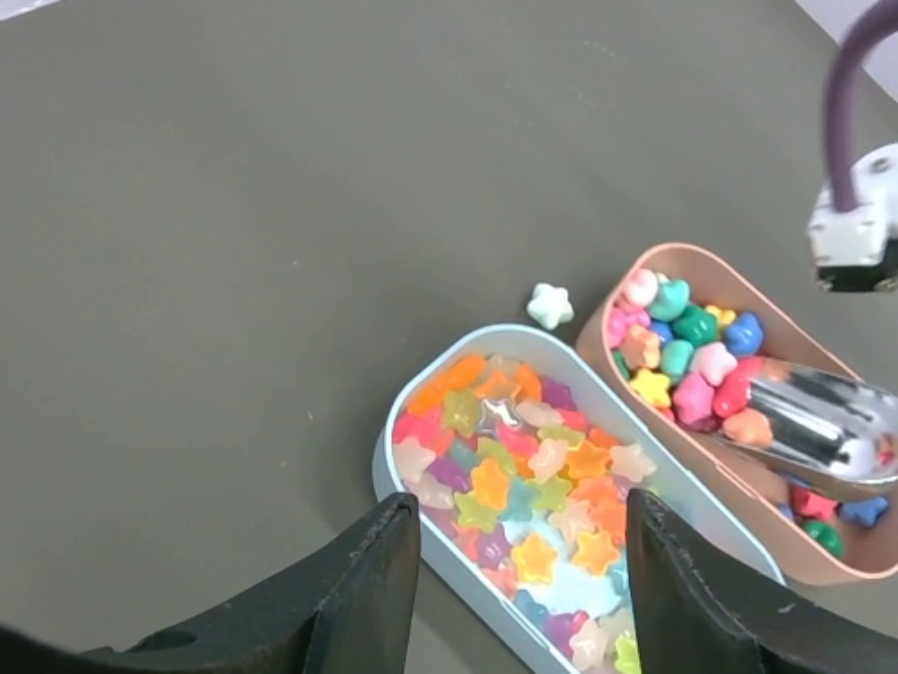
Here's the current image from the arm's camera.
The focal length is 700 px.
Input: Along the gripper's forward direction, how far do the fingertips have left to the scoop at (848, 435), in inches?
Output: About 5.0in.
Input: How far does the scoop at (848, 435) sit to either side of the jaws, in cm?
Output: 15.5cm to the right.
